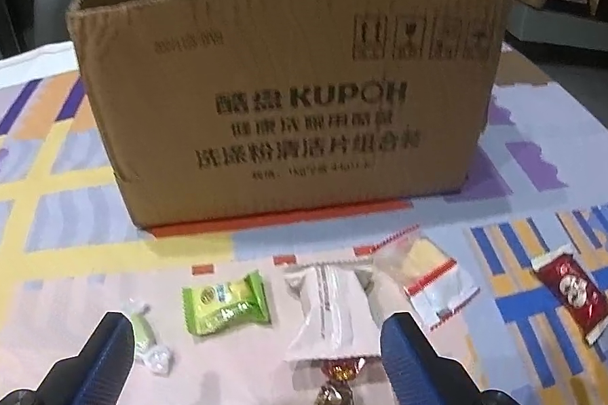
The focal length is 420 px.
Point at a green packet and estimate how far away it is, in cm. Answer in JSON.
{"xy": [214, 306], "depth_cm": 22.0}
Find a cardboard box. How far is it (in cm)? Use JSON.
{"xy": [262, 77], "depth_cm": 20.0}
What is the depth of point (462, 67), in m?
0.201
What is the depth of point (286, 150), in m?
0.235
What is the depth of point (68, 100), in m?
0.433
